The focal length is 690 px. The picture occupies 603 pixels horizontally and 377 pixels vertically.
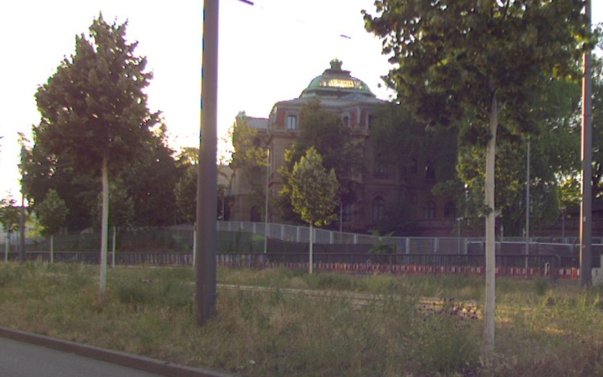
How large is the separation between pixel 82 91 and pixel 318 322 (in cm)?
795

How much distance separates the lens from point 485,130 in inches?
309

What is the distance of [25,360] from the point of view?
9.51 m

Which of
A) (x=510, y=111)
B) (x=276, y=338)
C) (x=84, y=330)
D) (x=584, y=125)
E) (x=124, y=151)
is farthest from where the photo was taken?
(x=584, y=125)

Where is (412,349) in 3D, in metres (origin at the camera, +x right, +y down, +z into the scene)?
(1.53, 2.13, 9.11)

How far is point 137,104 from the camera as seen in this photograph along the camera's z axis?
14.6 meters

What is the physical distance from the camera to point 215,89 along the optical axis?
40.0 feet

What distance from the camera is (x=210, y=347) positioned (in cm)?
921

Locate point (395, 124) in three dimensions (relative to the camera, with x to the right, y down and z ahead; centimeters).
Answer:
(1049, -695, 7602)

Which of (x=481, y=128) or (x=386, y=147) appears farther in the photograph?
(x=386, y=147)

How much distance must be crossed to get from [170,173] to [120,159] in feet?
207

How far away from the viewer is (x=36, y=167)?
82.8 meters

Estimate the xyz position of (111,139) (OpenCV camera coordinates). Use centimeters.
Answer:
(-388, -96, 1495)

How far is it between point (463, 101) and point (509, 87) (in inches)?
29.4

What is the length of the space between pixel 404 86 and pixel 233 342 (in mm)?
4132

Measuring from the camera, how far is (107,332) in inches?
431

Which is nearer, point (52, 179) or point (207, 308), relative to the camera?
point (207, 308)

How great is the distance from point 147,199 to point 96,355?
234 feet

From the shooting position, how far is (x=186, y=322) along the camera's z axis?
11.9 metres

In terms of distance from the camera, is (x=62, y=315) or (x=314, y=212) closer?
(x=62, y=315)

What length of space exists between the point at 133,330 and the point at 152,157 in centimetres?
543

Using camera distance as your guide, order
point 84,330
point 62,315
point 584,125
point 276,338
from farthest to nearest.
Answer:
point 584,125 → point 62,315 → point 84,330 → point 276,338

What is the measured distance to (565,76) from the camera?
793 cm
